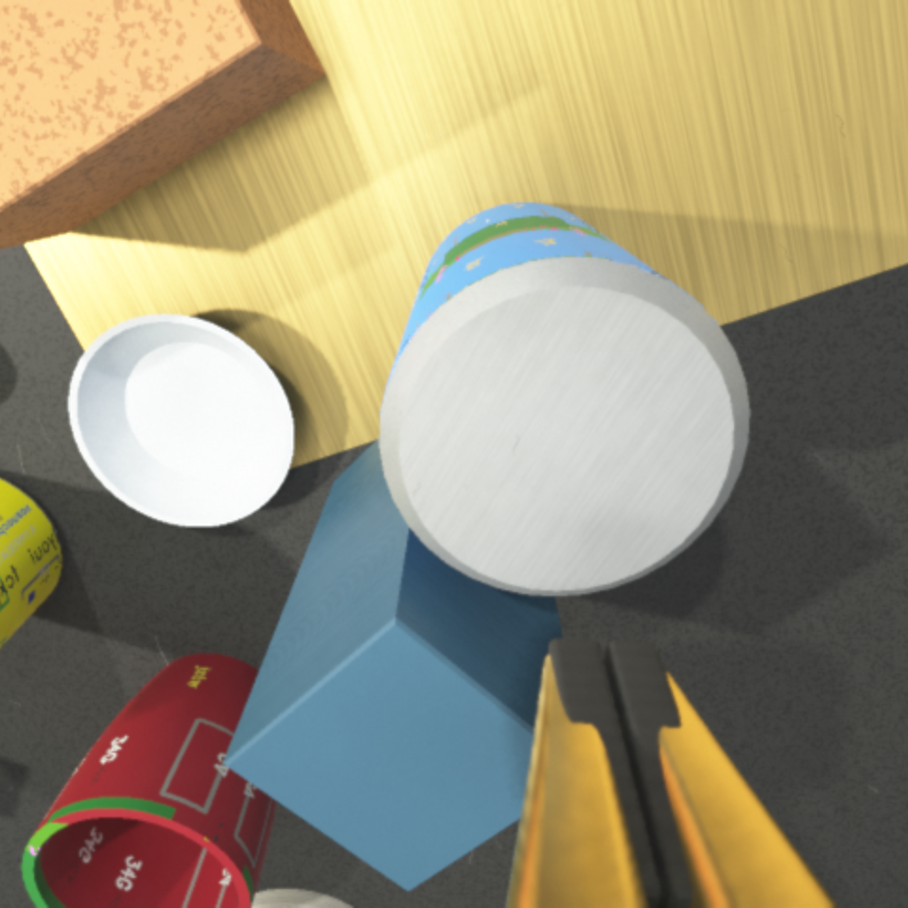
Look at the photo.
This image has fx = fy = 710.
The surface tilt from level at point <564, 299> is 0 deg.
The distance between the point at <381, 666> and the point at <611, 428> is 6.0 centimetres.
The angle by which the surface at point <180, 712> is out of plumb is 5 deg.
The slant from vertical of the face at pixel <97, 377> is 36 deg.
